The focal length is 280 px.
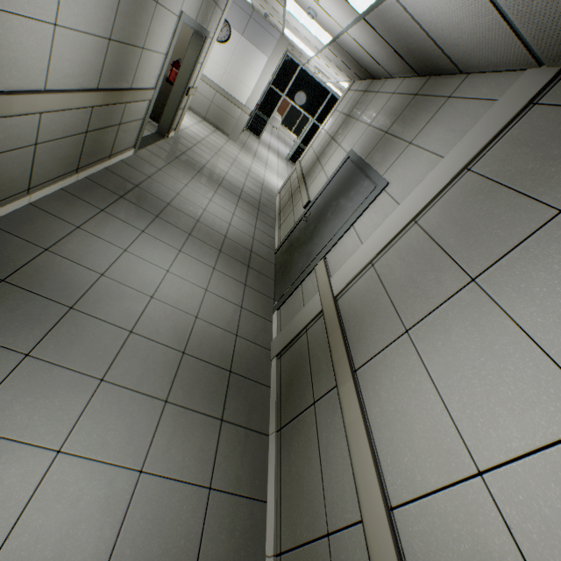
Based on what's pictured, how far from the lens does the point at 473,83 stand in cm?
248

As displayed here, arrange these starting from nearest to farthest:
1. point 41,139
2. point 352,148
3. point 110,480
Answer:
point 110,480, point 41,139, point 352,148

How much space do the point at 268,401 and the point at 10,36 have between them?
3397 mm

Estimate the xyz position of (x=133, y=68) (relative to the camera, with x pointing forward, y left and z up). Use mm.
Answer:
(3455, 1809, 2608)

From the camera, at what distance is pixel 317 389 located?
2322 mm

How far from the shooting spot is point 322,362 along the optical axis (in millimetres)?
2447

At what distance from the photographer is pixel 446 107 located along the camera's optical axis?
268cm

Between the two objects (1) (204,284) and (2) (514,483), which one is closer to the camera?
(2) (514,483)

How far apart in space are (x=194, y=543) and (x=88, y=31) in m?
4.02

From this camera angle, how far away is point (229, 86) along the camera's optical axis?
896 centimetres

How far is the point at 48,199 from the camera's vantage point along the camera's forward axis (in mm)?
3045

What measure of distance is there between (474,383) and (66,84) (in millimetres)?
3799

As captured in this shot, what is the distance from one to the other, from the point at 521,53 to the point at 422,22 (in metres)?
0.95

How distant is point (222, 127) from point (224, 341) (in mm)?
8938

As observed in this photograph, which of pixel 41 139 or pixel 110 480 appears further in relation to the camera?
pixel 41 139

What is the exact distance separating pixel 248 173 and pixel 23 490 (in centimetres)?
781

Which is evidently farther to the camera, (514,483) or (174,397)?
(174,397)

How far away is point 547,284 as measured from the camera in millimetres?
1268

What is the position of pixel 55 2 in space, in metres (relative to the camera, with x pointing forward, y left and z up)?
(1.99, 1.59, 1.97)

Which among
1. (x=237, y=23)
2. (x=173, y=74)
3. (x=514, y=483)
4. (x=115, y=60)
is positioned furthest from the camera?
(x=237, y=23)

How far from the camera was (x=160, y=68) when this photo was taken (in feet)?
13.7

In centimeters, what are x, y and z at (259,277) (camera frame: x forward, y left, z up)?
(442, 34, 5)

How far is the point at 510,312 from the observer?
4.41ft
